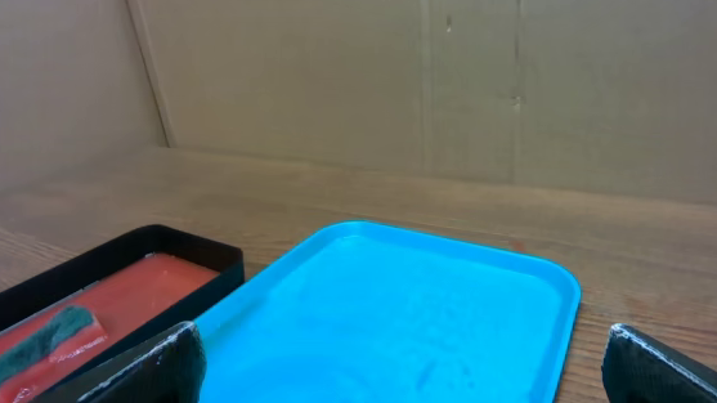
What is the distance between the camera and the blue plate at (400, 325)? (in inches) Reply in plain English.
Depth: 14.3 inches.

